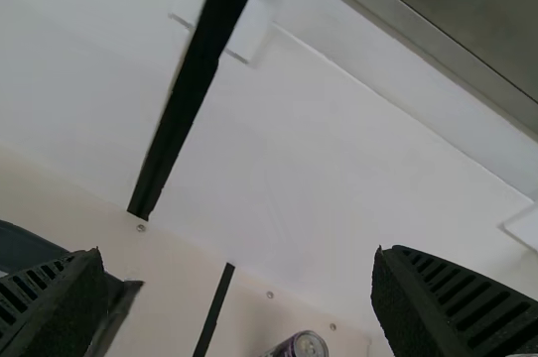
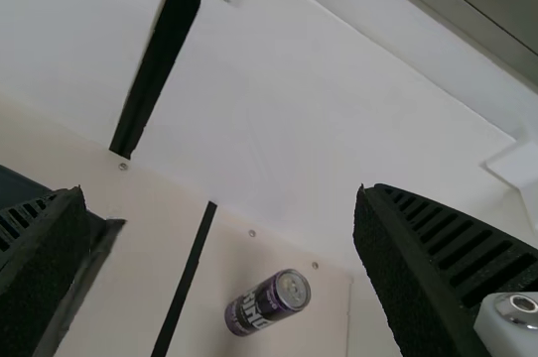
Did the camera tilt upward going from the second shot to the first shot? yes
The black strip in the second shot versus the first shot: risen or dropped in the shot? risen
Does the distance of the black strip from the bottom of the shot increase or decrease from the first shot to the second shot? increase
